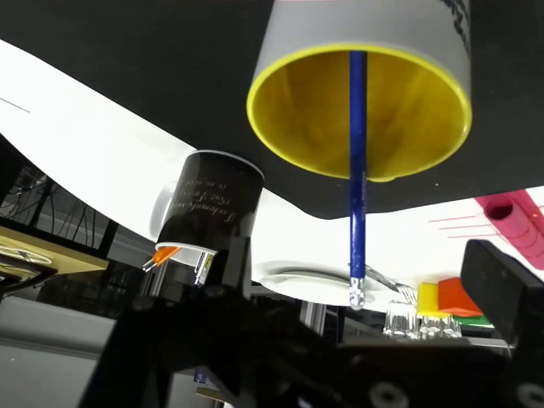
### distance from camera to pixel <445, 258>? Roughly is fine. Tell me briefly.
The depth is 0.55 metres.

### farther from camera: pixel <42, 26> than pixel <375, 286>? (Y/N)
N

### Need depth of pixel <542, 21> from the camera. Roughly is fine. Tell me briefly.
Maybe 0.20 metres.

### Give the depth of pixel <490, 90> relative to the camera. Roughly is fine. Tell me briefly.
It's about 0.24 metres away.

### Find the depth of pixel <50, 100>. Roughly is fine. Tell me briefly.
It's roughly 0.36 metres from the lens.

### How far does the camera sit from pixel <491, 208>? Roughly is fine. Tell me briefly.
Pixel <491, 208> sits about 0.37 metres away.

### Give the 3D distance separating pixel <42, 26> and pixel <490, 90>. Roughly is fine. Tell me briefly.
Close to 0.30 metres.

